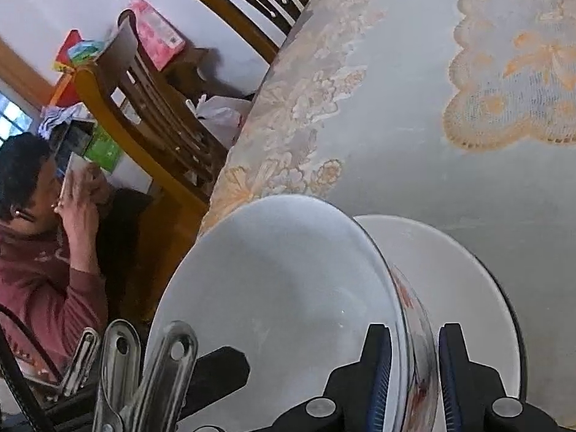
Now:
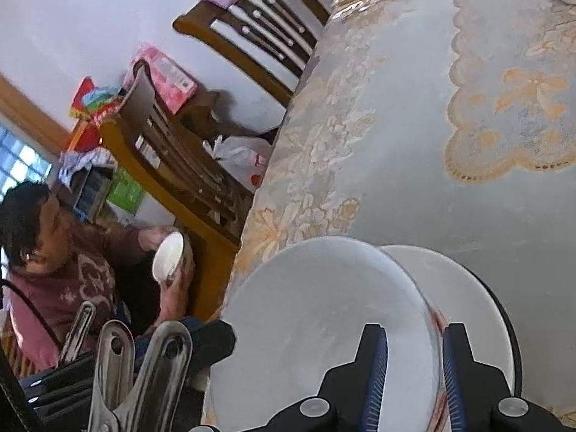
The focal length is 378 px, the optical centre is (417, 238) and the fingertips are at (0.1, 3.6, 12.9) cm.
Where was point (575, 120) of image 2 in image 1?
out of view
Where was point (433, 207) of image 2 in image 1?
[426, 174]
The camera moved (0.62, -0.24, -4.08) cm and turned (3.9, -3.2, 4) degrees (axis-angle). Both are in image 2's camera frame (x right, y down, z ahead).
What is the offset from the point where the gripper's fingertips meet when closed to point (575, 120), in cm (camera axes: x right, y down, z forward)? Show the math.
Same point in image 1: out of view, so can't triangulate
Estimated depth: about 29.3 cm
Right of the camera: about 13.5 cm
Down from the camera: about -10.1 cm
From the fingertips = (right, down, depth) - fingertips = (13.5, -10.1, 29.3) - (0.1, 3.6, 12.9) = (13.4, -13.7, 16.4) cm
Between the fingers? no
